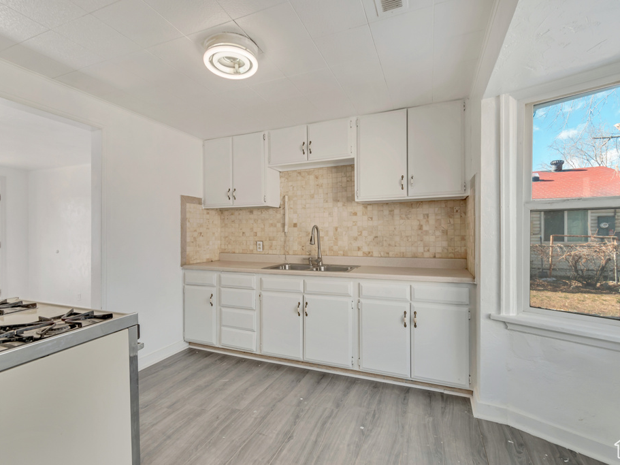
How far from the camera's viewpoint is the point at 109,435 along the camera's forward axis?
1072mm

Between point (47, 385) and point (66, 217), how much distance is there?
190 inches

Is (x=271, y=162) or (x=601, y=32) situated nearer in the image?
(x=601, y=32)

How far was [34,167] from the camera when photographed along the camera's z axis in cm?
471

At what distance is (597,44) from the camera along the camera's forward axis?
57.6 inches

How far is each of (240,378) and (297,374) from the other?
1.59 feet

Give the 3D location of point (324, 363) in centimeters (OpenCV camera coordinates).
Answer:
(12, 112, 266)

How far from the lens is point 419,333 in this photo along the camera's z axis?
2377 mm

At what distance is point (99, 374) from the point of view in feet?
3.45

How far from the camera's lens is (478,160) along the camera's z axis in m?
2.11

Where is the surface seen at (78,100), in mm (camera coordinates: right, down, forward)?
(-1716, -978, 2223)

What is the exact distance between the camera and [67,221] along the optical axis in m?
4.61

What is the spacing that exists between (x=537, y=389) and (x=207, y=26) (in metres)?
2.75

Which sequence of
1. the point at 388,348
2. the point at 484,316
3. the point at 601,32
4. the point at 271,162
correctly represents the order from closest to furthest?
the point at 601,32
the point at 484,316
the point at 388,348
the point at 271,162

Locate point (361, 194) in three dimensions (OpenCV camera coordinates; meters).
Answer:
(0.45, -0.34, 2.80)

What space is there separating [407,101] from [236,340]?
2.61m

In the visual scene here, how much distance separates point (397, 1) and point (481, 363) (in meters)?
2.12

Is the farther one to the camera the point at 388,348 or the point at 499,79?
the point at 388,348

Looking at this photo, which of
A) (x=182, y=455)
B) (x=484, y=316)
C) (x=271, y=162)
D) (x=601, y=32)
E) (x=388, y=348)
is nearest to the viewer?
(x=601, y=32)

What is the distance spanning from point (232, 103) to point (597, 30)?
7.14ft

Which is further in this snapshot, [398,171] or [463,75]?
[398,171]

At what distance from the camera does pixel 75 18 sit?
149 centimetres

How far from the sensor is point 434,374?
92.4 inches
